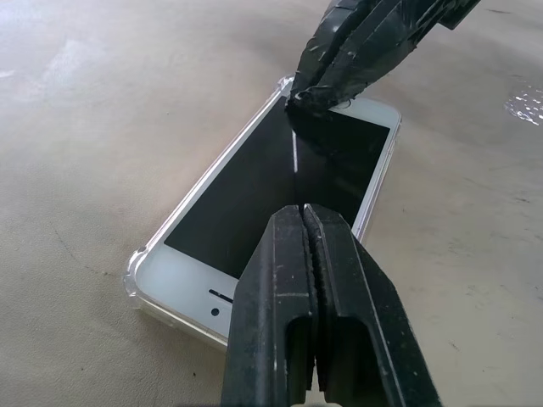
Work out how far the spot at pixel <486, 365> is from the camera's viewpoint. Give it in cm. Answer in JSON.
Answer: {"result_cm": 9.9}
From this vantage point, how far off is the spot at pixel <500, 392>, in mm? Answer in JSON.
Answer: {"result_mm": 94}
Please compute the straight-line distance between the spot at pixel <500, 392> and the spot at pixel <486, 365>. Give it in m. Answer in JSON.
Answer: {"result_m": 0.007}
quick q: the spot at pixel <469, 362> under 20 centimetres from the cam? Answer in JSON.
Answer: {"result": true}
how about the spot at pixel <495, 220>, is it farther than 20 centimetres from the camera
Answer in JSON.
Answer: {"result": false}
